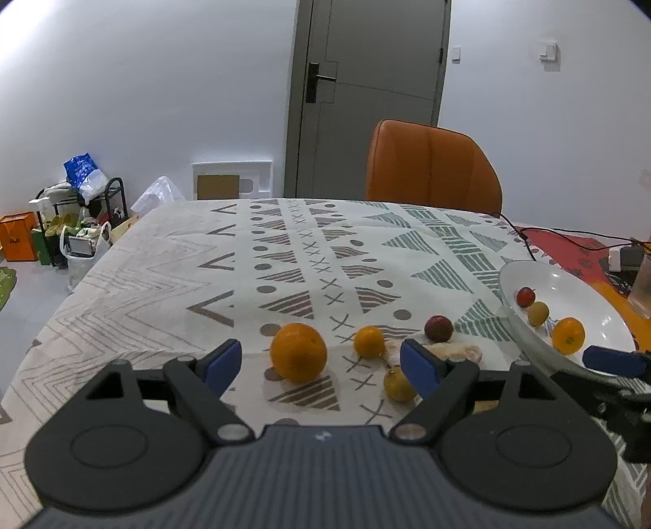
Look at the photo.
**Question:** The yellow-green fruit at pixel (399, 385) or the greenish fruit at pixel (538, 313): which one is farther away from the camera?
**Answer:** The greenish fruit

**Question:** Which is further off, the point at (259, 118) or the orange chair at pixel (431, 165)?
**Answer:** The point at (259, 118)

**Question:** What's the camera depth reading for the dark red fruit at pixel (438, 328)?
**Answer:** 24.4 cm

**Question:** camera to the point at (316, 74) longer than camera to the big orange at pixel (298, 352)? True or false?
**Answer:** True

